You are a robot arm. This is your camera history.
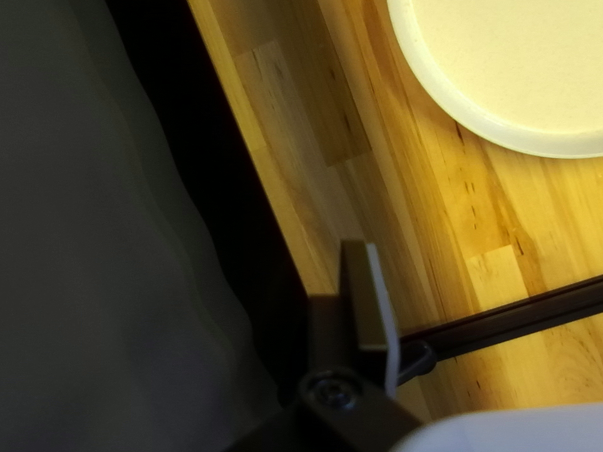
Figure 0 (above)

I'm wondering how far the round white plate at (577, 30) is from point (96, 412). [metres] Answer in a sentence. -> As the crow flies, point (96, 412) to the round white plate at (577, 30) is 0.405 metres.
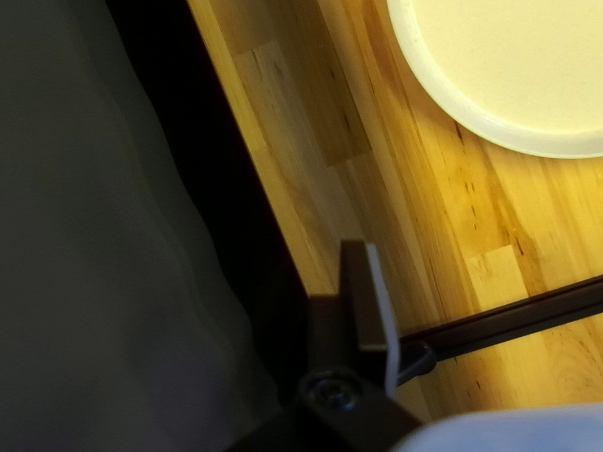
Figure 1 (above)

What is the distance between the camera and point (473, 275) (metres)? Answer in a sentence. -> The camera is separated from point (473, 275) by 0.496 metres.
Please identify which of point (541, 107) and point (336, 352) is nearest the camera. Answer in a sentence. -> Of the two, point (541, 107) and point (336, 352), the one nearest the camera is point (336, 352).
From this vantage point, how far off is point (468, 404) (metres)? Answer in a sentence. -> In camera coordinates, point (468, 404) has a depth of 0.518 metres.
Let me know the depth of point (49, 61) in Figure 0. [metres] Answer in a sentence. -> Measured from the camera, point (49, 61) in Figure 0 is 0.532 metres away.
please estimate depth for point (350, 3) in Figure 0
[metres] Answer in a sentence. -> Looking through the camera, point (350, 3) in Figure 0 is about 0.462 metres away.
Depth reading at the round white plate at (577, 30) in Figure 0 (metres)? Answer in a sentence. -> The round white plate at (577, 30) in Figure 0 appears at a camera distance of 0.446 metres.
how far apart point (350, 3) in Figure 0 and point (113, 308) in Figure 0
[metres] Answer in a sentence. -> The estimated distance from point (113, 308) in Figure 0 to point (350, 3) in Figure 0 is 0.276 metres.
